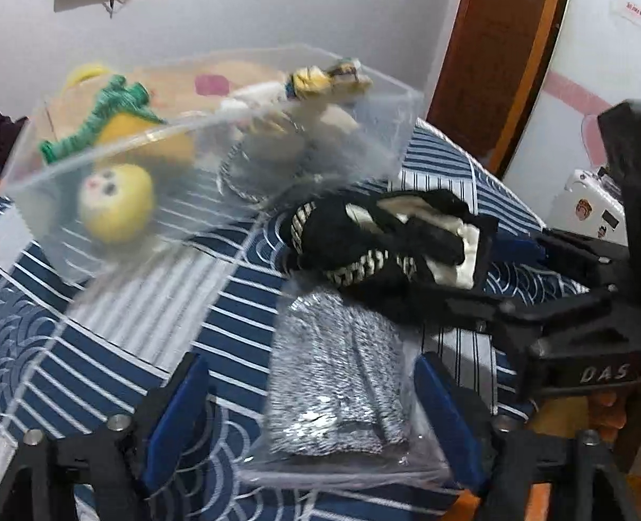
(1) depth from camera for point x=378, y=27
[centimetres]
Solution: 158.6 cm
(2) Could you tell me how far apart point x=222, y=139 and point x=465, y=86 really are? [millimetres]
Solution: 2275 mm
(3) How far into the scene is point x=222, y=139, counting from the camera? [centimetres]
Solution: 14.7 cm
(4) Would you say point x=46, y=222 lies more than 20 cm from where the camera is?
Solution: no
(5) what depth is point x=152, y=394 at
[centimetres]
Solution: 8.1 cm
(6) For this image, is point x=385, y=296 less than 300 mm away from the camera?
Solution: yes
